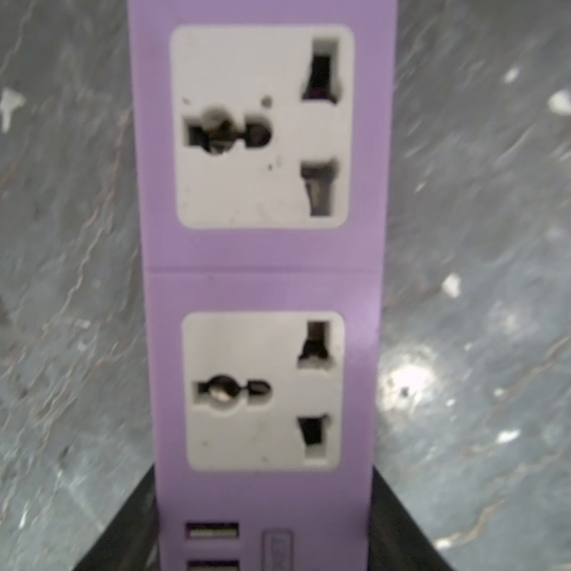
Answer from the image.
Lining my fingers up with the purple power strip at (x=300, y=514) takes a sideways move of 8 millimetres to the right.
